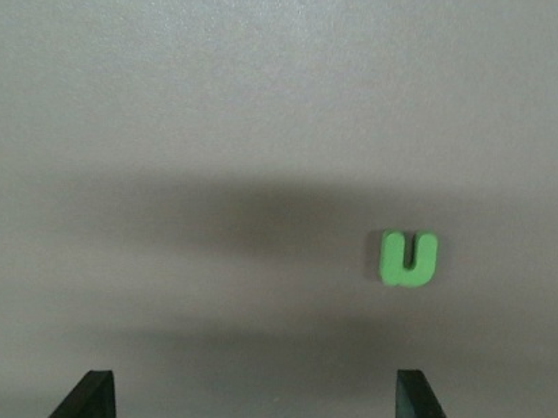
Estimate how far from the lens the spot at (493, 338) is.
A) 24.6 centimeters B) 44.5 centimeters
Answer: A)
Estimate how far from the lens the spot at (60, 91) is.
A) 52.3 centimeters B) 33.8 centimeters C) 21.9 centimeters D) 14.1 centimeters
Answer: C)
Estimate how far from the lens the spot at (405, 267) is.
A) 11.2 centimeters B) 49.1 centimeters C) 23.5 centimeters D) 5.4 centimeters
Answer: C)
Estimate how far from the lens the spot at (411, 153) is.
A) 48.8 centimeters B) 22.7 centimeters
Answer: B)
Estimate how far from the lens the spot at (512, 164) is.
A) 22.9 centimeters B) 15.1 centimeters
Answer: A)
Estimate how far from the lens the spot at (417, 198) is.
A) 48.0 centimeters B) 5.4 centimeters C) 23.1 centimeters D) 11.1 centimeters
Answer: C)
